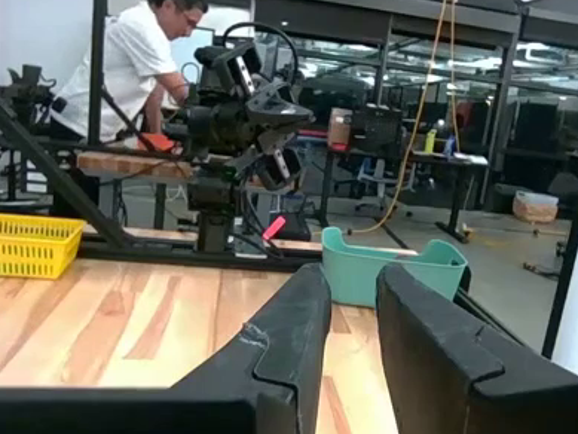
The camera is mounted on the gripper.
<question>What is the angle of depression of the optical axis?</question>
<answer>About 13 degrees.</answer>
